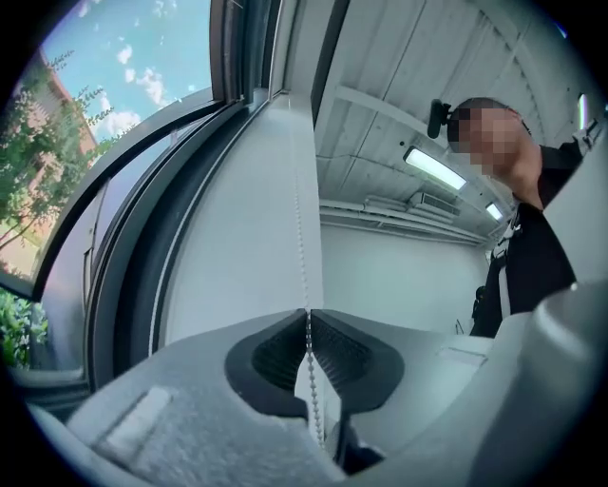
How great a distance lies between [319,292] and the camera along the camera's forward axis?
18.9 centimetres

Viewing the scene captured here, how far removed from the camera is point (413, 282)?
1956mm

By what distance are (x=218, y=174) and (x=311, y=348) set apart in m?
0.34

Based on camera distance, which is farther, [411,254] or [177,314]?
[411,254]

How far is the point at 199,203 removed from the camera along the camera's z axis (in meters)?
0.23

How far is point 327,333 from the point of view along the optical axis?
8.1 centimetres

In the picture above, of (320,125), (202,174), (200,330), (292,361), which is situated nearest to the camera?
(292,361)

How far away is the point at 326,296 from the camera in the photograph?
169.1 centimetres

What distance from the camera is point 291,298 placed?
18.1 cm

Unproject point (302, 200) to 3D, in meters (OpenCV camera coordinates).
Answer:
(0.000, -0.076, 0.261)

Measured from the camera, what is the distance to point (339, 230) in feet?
6.92

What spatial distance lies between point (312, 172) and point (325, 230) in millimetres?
1786

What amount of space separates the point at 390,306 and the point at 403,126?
2224mm

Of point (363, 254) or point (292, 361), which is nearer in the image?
point (292, 361)

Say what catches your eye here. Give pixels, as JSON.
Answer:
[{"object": "bead chain", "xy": [300, 238]}]

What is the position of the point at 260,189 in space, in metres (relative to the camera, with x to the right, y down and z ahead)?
(-0.080, -0.099, 0.260)

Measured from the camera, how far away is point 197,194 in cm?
21.6

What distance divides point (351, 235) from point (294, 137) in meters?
1.90
